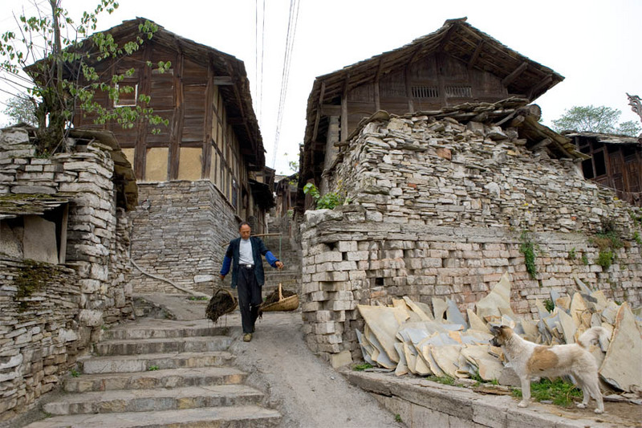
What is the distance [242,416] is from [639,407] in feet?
12.1

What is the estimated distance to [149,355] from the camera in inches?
221

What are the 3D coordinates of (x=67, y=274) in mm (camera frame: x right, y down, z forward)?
(-3320, 789, 5176)

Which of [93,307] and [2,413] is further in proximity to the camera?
[93,307]

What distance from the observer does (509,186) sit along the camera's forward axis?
25.4 feet

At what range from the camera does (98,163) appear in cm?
583

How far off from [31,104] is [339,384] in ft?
22.8

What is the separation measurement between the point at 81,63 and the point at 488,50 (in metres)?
11.3

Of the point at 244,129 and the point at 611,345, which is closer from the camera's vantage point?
the point at 611,345

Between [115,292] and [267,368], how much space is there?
369 centimetres

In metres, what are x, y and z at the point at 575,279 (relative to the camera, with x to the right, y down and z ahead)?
(5.05, 1.30, 7.83)

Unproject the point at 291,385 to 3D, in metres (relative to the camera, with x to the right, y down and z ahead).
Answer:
(-0.37, 2.15, 4.93)

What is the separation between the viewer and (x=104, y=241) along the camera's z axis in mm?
5957

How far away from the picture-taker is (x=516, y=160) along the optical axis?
8.04 metres

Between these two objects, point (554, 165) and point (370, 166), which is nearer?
point (370, 166)

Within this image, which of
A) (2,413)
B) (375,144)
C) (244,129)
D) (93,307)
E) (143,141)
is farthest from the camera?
(244,129)

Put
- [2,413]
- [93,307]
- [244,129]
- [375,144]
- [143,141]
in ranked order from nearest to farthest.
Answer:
[2,413]
[93,307]
[375,144]
[143,141]
[244,129]

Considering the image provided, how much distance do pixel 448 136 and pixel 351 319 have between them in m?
3.96

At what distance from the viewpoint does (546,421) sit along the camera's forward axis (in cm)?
301

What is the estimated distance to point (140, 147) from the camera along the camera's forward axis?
13.4m

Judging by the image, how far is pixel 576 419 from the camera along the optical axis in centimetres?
299

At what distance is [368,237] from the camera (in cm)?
601

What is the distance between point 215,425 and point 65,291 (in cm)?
266
